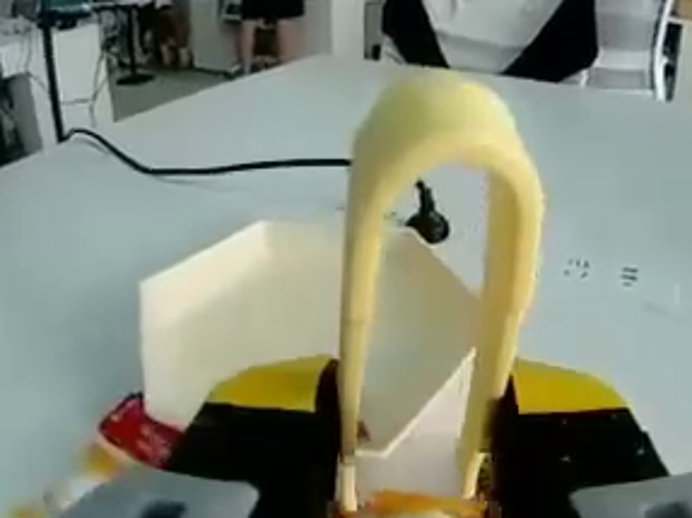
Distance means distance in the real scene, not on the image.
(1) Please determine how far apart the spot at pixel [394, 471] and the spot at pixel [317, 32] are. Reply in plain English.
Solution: Just about 338.2 cm.
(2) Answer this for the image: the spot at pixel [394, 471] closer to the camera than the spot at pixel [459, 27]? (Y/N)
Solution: Y
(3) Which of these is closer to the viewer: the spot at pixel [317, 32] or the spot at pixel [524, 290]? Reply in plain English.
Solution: The spot at pixel [524, 290] is nearer.
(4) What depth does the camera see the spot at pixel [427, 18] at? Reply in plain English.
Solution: Close to 96.9 cm.
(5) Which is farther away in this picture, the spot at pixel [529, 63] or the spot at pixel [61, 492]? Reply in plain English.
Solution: The spot at pixel [529, 63], it's more distant.
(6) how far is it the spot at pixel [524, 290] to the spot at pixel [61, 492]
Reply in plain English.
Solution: The distance is about 23.4 cm.
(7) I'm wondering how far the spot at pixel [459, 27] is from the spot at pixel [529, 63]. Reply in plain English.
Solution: About 17.3 cm.
